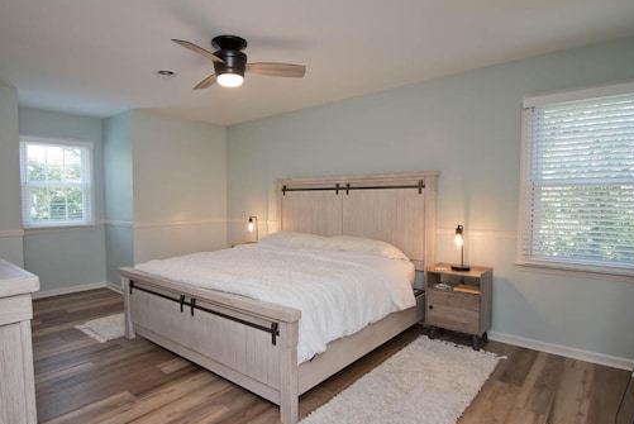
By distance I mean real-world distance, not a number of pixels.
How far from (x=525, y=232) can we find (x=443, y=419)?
1936mm

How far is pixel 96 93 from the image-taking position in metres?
4.02

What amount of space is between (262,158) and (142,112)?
1798 mm

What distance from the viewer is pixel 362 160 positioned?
4.52 metres

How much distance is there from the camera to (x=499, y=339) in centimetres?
367

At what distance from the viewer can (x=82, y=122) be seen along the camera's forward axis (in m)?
5.15

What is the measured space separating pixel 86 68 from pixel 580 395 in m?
4.77

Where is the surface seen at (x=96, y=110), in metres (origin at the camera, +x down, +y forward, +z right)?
(-1.39, 4.84, -3.03)

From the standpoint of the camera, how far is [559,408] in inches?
101

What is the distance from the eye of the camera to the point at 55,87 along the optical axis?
151 inches

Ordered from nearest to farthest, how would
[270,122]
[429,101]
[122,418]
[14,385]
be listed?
[14,385]
[122,418]
[429,101]
[270,122]

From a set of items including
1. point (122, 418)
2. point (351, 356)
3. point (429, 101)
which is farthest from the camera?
point (429, 101)

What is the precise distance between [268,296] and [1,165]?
3.68 meters

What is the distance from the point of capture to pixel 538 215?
11.4 ft

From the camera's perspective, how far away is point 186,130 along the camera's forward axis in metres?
5.50

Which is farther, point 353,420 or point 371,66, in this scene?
point 371,66

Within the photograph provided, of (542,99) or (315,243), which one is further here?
(315,243)

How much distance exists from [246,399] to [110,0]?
108 inches

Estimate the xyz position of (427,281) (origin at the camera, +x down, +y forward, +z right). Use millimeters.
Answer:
(680, 3735, 1055)

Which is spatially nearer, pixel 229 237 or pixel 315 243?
pixel 315 243

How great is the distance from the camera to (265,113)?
528 cm

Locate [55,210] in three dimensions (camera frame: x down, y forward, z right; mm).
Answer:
(-20, 4935, -3724)

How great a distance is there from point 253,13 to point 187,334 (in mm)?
2409
